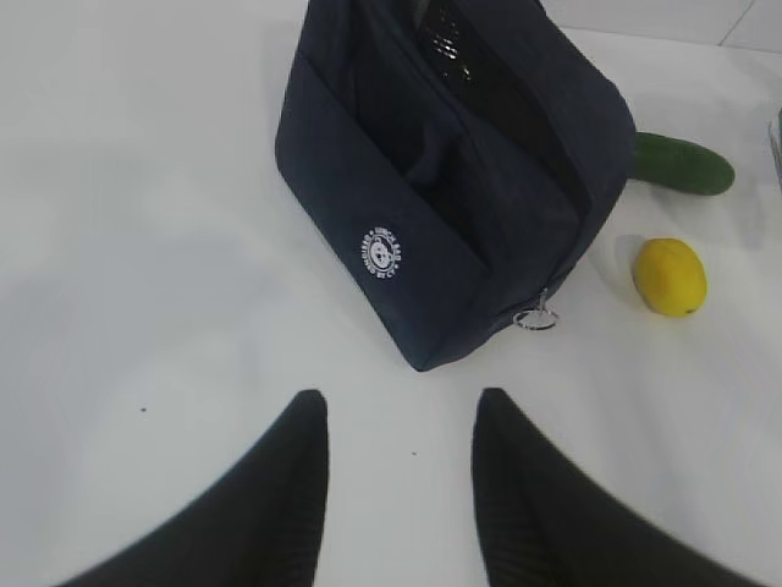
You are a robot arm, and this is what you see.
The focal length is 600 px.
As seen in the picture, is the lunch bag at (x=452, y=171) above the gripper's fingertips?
Yes

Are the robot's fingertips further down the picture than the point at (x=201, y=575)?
No

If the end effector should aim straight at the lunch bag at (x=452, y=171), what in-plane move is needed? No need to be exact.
0.03 m to the right / 0.01 m up

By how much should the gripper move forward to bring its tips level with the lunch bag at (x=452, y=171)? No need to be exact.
Approx. 0.20 m

